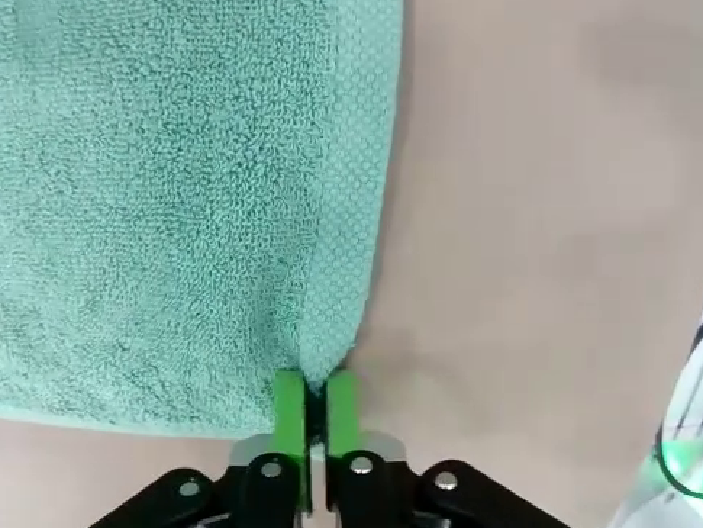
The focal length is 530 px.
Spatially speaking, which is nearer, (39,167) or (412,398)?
(39,167)

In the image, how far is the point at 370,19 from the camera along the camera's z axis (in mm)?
115

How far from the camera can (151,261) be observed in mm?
130

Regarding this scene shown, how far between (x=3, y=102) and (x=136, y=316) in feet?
0.23

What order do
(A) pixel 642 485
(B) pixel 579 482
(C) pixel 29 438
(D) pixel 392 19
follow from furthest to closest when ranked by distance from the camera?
(A) pixel 642 485 → (B) pixel 579 482 → (C) pixel 29 438 → (D) pixel 392 19

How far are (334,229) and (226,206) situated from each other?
27 mm

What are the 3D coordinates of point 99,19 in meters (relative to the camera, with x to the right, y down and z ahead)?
(-0.059, -0.058, 0.105)

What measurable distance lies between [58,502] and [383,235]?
0.526 feet

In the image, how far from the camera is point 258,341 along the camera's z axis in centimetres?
14.0

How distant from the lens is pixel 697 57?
13.1cm

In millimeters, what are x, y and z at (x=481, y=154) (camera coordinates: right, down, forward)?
(35, -29, 137)

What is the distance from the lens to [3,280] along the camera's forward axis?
0.416 ft

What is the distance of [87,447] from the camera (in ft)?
0.52

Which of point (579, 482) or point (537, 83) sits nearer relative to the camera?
point (537, 83)

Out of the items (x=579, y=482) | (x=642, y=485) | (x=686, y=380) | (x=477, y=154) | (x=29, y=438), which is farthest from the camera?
(x=642, y=485)

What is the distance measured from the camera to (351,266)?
0.13m

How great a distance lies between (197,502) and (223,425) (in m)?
0.06

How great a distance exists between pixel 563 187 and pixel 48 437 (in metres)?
0.19

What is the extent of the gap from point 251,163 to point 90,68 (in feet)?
0.15

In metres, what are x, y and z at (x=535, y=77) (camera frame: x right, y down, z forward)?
(0.050, -0.050, 0.131)

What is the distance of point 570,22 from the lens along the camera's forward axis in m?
0.13

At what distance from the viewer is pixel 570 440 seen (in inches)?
6.84

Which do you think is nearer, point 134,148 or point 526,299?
point 134,148
